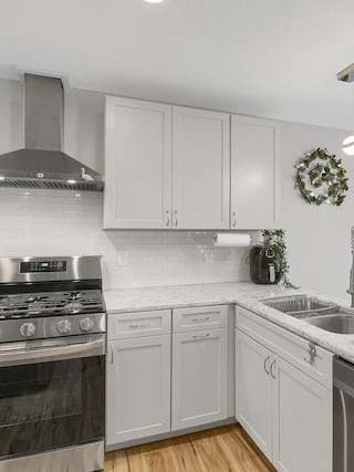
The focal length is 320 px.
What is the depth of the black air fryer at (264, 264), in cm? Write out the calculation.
Edge pixels: (262, 245), (262, 284)
Physical span ≈ 35.9 cm
Span in pixels = 284 - 245 = 39 px
Depth = focal length · physical span / span in pixels = 320 · 35.9 / 39 = 294.6 cm
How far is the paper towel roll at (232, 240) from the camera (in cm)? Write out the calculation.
Edge pixels: (213, 239), (251, 240)
Physical span ≈ 33.1 cm
Span in pixels = √((251 - 213)² + (240 - 239)²) = 38 px
Depth = focal length · physical span / span in pixels = 320 · 33.1 / 38 = 278.7 cm
